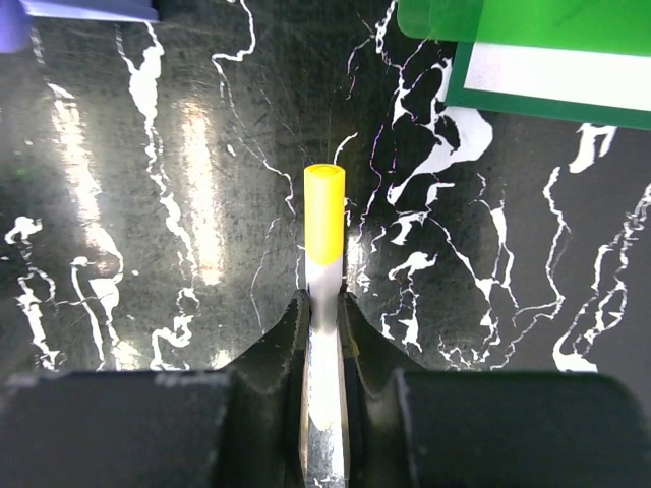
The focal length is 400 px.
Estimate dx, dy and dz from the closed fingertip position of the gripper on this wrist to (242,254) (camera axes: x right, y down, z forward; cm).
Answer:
(-4.0, -1.6, 4.1)

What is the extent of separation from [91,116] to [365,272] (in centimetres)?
13.8

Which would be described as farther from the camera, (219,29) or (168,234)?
(168,234)

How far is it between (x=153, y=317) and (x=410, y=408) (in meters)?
0.21

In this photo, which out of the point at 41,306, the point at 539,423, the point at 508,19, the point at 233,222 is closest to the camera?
the point at 539,423

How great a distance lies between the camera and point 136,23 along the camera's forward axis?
0.493 feet

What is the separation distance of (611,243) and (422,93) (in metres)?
0.11

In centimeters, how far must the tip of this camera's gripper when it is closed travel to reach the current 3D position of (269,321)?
6.7

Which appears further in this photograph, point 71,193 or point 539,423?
point 71,193

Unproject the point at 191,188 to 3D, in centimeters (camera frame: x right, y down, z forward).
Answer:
(-6.2, -2.7, 17.8)

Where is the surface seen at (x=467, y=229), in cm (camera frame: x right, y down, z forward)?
(6.0, -0.8, 17.5)

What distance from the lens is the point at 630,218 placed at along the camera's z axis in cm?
16.6

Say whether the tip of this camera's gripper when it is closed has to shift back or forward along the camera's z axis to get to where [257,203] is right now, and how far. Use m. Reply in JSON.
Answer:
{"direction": "forward", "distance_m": 0.029}

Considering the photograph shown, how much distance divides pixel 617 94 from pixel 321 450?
23.7cm

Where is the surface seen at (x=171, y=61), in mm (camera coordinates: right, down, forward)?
(-62, -73, 155)

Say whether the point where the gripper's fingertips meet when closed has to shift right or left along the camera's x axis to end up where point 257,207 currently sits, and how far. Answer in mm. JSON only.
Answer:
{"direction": "left", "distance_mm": 30}

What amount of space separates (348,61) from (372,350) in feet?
0.36

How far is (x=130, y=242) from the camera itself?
0.633ft

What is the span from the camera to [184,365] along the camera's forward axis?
0.23 meters

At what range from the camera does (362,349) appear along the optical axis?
9.1cm

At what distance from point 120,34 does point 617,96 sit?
188 mm

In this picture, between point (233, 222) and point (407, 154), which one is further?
point (233, 222)

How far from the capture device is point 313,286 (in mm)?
138

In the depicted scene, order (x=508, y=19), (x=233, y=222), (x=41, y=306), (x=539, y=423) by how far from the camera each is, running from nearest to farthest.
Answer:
(x=539, y=423) < (x=508, y=19) < (x=233, y=222) < (x=41, y=306)

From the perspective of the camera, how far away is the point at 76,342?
0.23m

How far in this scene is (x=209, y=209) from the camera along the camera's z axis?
182mm

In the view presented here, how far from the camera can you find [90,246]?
0.20 meters
